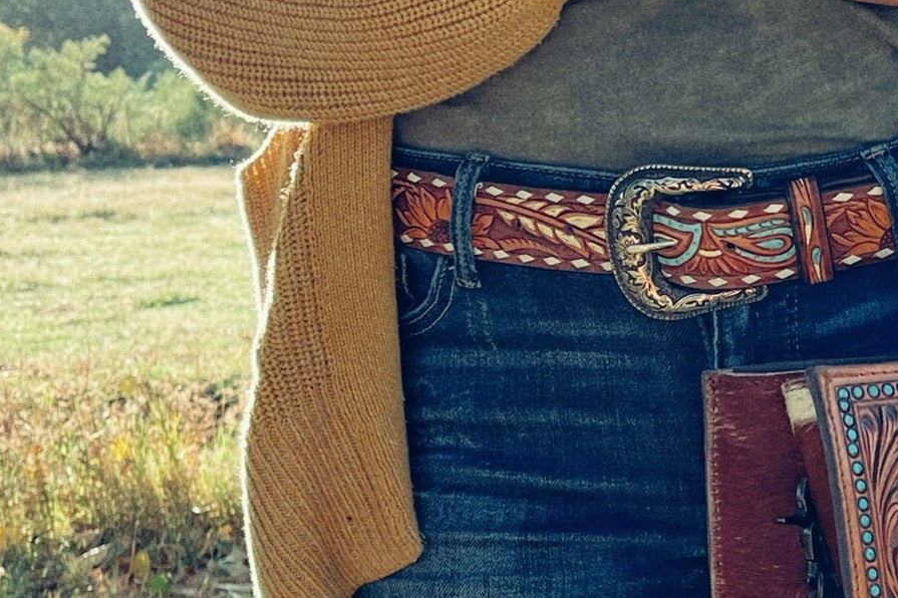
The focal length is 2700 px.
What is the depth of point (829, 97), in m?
1.061
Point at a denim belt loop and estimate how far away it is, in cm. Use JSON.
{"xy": [464, 220], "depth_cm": 106.2}
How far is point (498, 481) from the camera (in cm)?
108.5
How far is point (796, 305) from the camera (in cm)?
106.7
